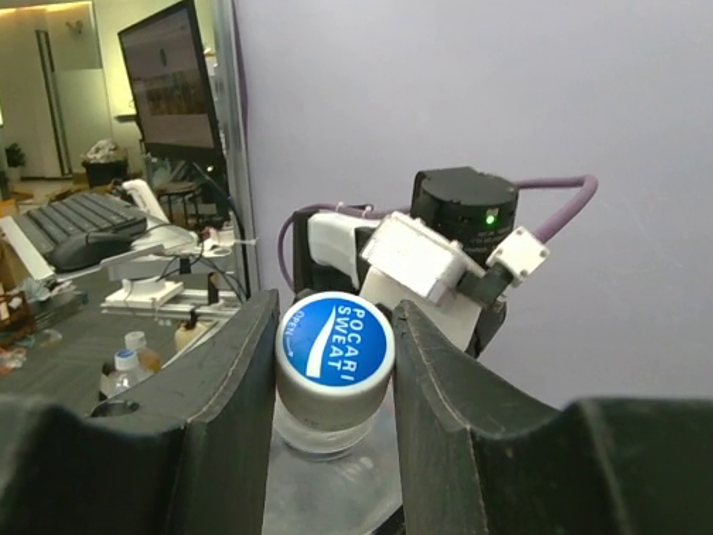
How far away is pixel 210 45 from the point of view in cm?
79.7

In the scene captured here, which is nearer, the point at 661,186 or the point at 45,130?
the point at 661,186

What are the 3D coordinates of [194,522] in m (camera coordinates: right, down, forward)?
(-0.019, 0.031, 0.067)

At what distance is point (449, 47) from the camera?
2.435ft

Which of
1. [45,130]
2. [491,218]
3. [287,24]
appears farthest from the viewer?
[45,130]

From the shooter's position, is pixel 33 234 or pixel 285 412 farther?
pixel 33 234

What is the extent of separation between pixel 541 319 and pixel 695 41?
1.379 feet

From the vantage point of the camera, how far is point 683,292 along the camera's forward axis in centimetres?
78.6

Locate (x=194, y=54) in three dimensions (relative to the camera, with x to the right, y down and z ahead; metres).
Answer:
(-0.198, -0.260, 0.657)

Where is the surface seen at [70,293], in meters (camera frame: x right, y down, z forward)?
(-1.846, 0.168, 3.528)

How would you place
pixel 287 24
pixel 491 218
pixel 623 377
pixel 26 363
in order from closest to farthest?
pixel 491 218
pixel 287 24
pixel 623 377
pixel 26 363

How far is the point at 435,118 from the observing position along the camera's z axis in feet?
2.55

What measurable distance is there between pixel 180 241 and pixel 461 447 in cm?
72.1

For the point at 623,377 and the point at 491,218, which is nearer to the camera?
the point at 491,218

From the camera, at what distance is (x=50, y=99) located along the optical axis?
5183mm

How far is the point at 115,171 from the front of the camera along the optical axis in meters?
5.39

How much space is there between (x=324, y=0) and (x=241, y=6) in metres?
0.13

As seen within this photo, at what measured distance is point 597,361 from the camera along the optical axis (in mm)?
844

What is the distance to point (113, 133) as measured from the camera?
17.170ft

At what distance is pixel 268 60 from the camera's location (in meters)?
0.80

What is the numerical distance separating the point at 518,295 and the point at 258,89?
0.50 meters

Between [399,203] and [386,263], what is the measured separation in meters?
0.59

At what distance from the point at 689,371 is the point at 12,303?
3.45 meters
